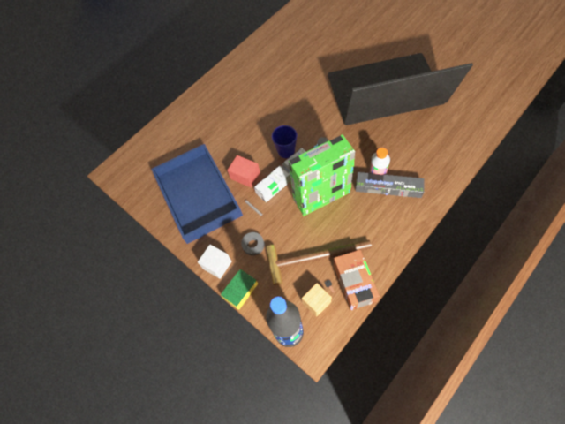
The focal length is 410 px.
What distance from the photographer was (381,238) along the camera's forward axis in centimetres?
116.6

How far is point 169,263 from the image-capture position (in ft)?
6.95

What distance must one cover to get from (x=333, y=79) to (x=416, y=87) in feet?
1.08

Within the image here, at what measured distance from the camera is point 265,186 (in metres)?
1.23

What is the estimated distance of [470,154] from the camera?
4.141 ft

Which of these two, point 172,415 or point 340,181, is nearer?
point 340,181

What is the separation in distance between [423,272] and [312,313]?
3.551 feet

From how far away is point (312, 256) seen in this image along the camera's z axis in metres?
1.13

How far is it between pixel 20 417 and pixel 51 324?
411 mm

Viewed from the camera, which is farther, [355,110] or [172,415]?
[172,415]

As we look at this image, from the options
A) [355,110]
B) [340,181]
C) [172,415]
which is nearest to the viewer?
[340,181]

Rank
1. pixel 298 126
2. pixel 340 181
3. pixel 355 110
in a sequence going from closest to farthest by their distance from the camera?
pixel 340 181, pixel 355 110, pixel 298 126

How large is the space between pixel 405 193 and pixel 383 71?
0.48 m

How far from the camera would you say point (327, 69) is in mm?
1465

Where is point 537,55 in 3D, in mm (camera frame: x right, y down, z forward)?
(873, -537, 1411)

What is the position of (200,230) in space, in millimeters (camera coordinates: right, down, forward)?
(-235, 52, 1184)

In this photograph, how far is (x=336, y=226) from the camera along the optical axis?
1.19m

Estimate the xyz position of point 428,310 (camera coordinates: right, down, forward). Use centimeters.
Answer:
(67.6, 45.6, 190.5)

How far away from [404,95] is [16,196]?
2244 mm

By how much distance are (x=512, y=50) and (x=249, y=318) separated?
4.159ft

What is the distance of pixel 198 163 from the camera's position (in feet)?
4.36

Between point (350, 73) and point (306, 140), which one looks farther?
point (350, 73)

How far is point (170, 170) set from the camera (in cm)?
132.6
